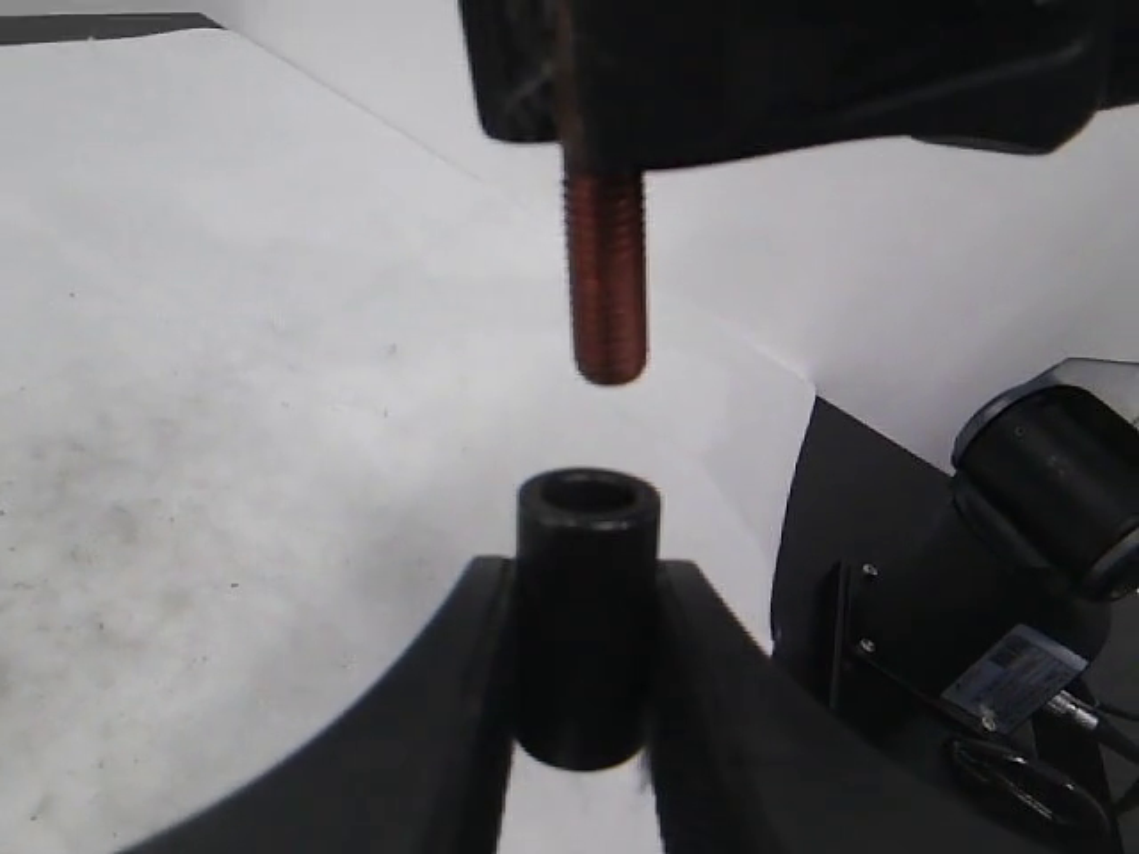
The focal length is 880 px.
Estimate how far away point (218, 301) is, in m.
0.463
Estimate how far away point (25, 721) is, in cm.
25.9
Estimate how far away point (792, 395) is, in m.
0.699
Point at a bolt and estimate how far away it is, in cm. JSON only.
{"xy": [609, 265], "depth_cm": 9.3}
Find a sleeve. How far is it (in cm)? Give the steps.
Position in the image: (588, 605)
Edge pixels: (583, 771), (587, 468)
Apparent size = sqrt((587 - 583)^2 + (771 - 468)^2) = 303 px
Actual size: about 3.8 cm
Depth = focal length * actual size / apparent size = 880 * 3.8 / 303 = 11.0 cm
